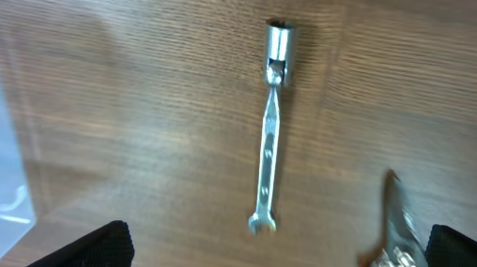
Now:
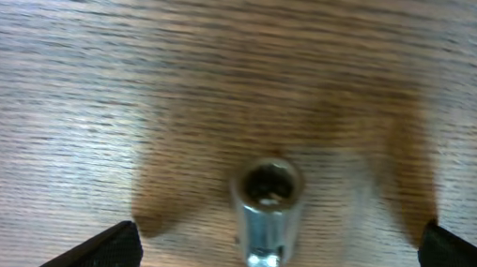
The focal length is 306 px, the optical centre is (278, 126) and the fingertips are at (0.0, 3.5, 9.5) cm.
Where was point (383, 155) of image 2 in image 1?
[340, 28]
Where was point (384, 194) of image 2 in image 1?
[343, 56]
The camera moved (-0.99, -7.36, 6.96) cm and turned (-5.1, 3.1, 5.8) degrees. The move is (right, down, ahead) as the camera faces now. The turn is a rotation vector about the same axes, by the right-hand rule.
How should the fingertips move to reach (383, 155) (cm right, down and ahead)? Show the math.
In image 1: (340, 28)
Lens distortion: small
Without the rotation = (340, 28) rotated by (5.1, -3.1, -5.8) degrees = (313, -7)
Parallax in y = -7 - 155 = -162 px
Pixels from centre = -7 - 126 = -133 px
Depth = (focal length × move down - pixels from centre × move ahead) / parallax = (306 × (-7.36) - (-133) × 6.96) / (-162) = (-2252.16 - (-925.68)) / (-162) = -1326.48 / (-162) = 8.2 cm
Right of the camera = (x - centre x) × depth / focal length = (383 - 278) × 8.2 / 306 = 2.8 cm
Down from the camera = (y - centre y) × depth / focal length = (155 - 126) × 8.2 / 306 = 0.8 cm
Offset = (right, down, depth) - fingertips = (2.8, 0.8, 8.2) - (0.0, 3.5, 9.5) = (2.8, -2.7, -1.3) cm
Between the fingers? no
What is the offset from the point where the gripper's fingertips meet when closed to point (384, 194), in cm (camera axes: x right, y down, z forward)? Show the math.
In image 1: (343, 56)
Lens distortion: small
Without the rotation = (343, 56) rotated by (5.1, -3.1, -5.8) degrees = (318, 22)
Parallax in y = 22 - 194 = -172 px
Pixels from centre = 22 - 126 = -104 px
Depth = (focal length × move down - pixels from centre × move ahead) / parallax = (306 × (-7.36) - (-104) × 6.96) / (-172) = (-2252.16 - (-723.84)) / (-172) = -1528.32 / (-172) = 8.9 cm
Right of the camera = (x - centre x) × depth / focal length = (384 - 278) × 8.9 / 306 = 3.1 cm
Down from the camera = (y - centre y) × depth / focal length = (194 - 126) × 8.9 / 306 = 2.0 cm
Offset = (right, down, depth) - fingertips = (3.1, 2.0, 8.9) - (0.0, 3.5, 9.5) = (3.1, -1.5, -0.6) cm
Between the fingers? maybe
